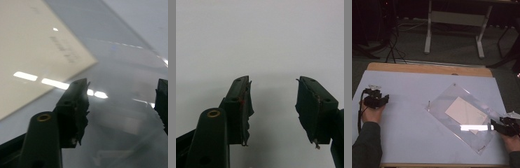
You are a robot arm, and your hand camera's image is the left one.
Q: From the camera's viewpoint, is point (122, 77) closer in than the cream paper @ (3, 59)? Yes or no?
A: Yes
Q: Where along the depth axis is point (138, 126), counting from the camera? (in m)
A: Around 0.113 m
Q: Given point (152, 94) and point (87, 24), return the one farther from the camera.
A: Point (87, 24)
Q: ok so point (90, 133) and point (18, 53), which one is further away from the camera in this shot
A: Point (18, 53)
